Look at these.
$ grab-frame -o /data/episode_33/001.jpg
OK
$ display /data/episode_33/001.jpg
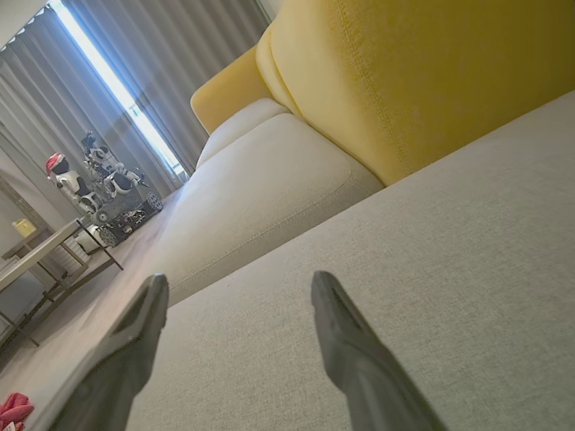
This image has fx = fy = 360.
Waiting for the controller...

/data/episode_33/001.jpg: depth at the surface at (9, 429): 15.7 inches
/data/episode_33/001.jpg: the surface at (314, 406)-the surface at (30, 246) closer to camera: The surface at (314, 406)
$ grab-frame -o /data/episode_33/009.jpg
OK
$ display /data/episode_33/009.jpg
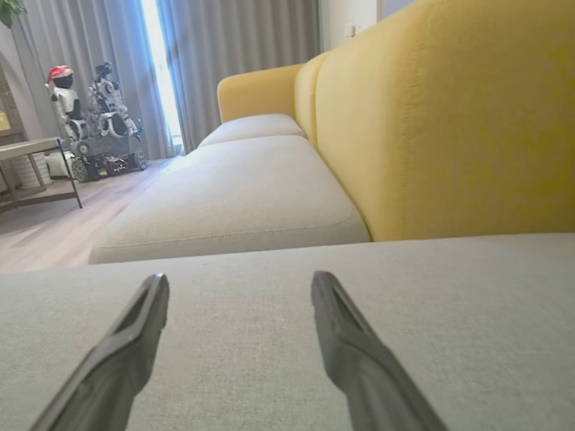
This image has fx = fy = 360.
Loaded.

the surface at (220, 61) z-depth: 143.9 inches
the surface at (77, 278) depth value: 17.1 inches
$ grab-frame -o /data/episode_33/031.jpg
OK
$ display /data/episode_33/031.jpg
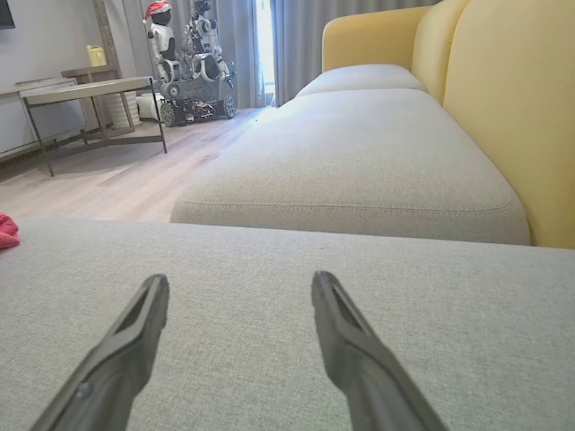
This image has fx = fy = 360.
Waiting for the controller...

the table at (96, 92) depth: 78.4 inches
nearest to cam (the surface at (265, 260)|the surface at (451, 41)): The surface at (265, 260)
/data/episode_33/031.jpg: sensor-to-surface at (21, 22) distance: 96.2 inches
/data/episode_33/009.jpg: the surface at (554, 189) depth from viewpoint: 23.4 inches
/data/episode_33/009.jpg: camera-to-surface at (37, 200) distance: 89.8 inches
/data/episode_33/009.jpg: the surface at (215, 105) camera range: 148.7 inches
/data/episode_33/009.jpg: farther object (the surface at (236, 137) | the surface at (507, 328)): The surface at (236, 137)
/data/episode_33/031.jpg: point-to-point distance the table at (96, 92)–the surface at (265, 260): 83.5 inches
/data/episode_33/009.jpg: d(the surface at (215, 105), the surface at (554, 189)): 140.1 inches
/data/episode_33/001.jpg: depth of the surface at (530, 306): 8.8 inches
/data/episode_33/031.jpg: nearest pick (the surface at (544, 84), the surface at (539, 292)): The surface at (539, 292)
